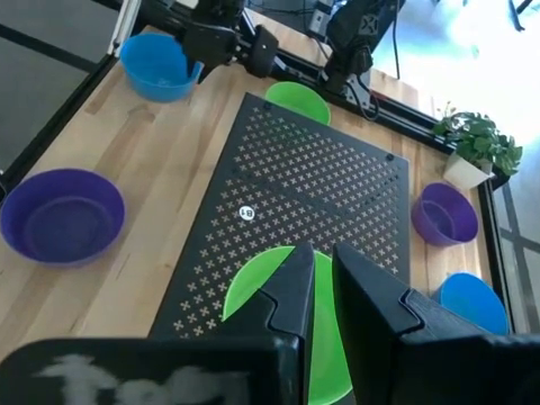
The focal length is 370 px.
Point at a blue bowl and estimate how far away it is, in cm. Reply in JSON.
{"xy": [154, 61], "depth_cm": 60.2}
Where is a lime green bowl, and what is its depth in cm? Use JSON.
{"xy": [289, 95], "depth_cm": 66.0}
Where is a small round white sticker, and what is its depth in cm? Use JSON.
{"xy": [246, 213], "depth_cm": 35.6}
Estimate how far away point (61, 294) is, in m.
0.395
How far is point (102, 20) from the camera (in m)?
1.776
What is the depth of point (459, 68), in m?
3.009
